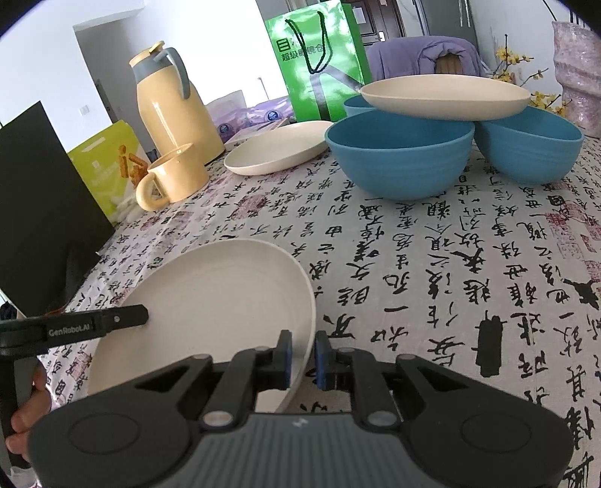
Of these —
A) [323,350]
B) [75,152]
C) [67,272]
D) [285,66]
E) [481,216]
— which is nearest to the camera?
[323,350]

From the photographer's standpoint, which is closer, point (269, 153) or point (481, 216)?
point (481, 216)

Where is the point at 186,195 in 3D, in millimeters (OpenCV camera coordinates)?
(-200, -131, 443)

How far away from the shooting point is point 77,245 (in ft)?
1.22

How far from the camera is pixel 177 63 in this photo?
0.39 m

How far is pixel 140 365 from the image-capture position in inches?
6.85

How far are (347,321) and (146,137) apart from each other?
4.42 meters

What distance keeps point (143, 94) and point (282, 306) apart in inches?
22.47

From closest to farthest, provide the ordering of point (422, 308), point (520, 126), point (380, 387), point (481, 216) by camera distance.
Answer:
point (380, 387), point (422, 308), point (481, 216), point (520, 126)

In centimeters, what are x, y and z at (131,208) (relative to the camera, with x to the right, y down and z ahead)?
(-34.9, -13.0, 48.7)

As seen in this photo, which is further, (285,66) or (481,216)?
(285,66)

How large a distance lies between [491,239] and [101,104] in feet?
10.26

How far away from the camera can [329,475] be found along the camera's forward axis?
4.0cm

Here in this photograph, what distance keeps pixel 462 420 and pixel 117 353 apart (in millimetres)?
216

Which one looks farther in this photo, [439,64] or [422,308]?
[439,64]

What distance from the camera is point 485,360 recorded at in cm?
13.0

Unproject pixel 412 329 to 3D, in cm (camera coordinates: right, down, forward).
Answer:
(6.9, 3.6, 16.2)

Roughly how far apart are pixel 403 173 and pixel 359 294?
10.2 cm

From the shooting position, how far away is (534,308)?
137 mm

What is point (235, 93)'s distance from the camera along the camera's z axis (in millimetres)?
608

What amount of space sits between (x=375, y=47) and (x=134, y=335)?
1.28m

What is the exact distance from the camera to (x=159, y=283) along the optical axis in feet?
0.69

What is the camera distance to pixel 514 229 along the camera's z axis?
189 millimetres
